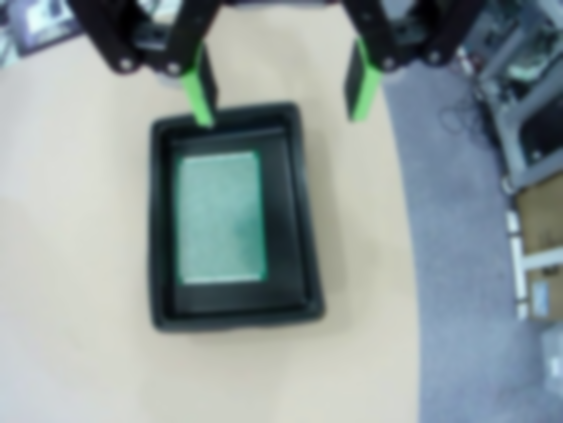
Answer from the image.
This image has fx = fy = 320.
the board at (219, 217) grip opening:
8 centimeters
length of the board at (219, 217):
12 centimeters
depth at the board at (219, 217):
28 centimeters
